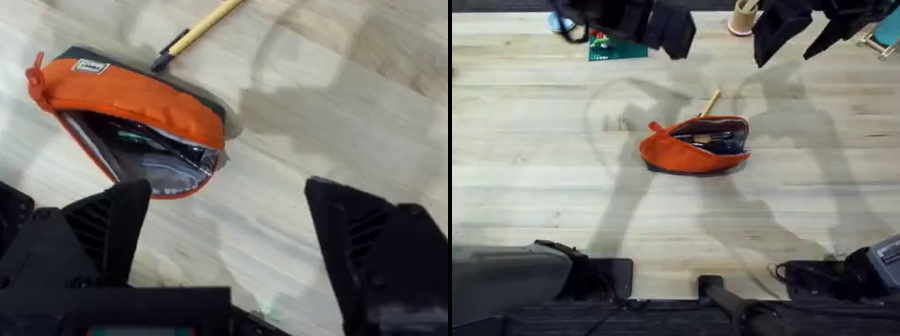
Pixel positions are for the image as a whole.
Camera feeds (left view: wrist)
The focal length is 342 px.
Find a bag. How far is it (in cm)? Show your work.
Position in the image: (132, 97)
Endpoints: (27, 82), (216, 161)
Size in pixels = sqrt((216 - 27)**2 + (161 - 82)**2) = 205 px
Real size ~ 20.8 cm
Depth = focal length * real size / size in pixels = 342 * 20.8 / 205 = 34.7 cm
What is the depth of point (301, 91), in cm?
37.0
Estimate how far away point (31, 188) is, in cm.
52.5
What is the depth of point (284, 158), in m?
0.405
